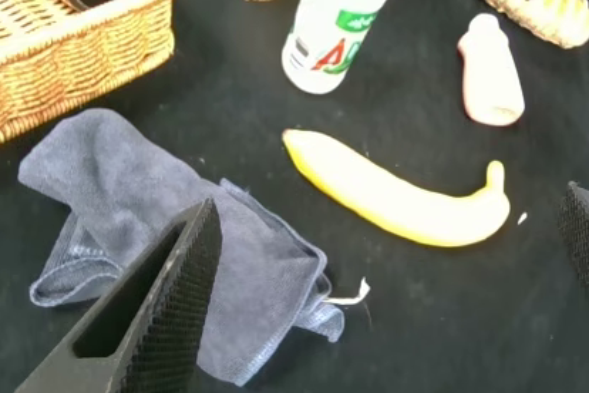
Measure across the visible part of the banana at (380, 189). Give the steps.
True span ~ 15.7 cm
Endpoints: (308, 178), (509, 210)
Apparent span = sqrt((509 - 308)**2 + (210 - 178)**2) = 204 px
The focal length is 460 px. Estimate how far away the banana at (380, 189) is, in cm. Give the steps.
Distance = focal length * true span / apparent span = 460 * 15.7 / 204 = 35.4 cm
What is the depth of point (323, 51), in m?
0.319
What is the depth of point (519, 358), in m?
0.335
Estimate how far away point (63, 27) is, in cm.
23.5
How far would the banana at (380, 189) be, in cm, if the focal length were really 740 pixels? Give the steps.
Distance = focal length * true span / apparent span = 740 * 15.7 / 204 = 57.0 cm
